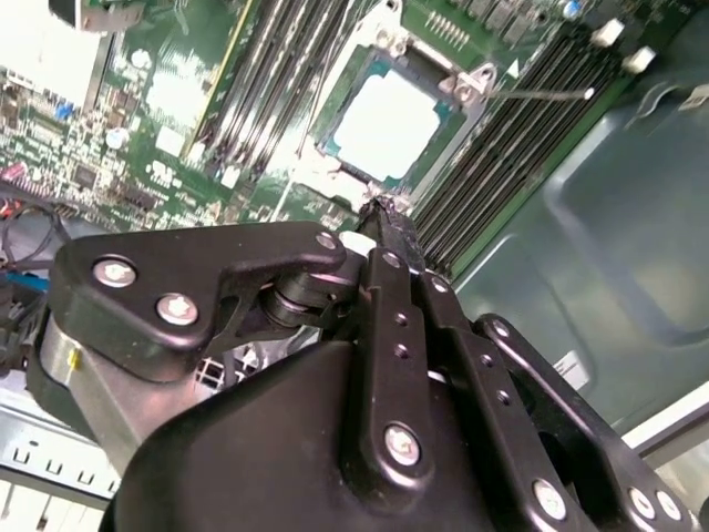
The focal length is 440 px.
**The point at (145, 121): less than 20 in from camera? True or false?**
True.

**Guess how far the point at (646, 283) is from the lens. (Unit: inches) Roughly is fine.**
6 in.

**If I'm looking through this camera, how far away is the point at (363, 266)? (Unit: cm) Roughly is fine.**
12 cm.

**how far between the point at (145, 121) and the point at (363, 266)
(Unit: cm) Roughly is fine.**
17 cm.

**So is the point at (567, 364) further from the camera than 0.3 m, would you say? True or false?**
False.

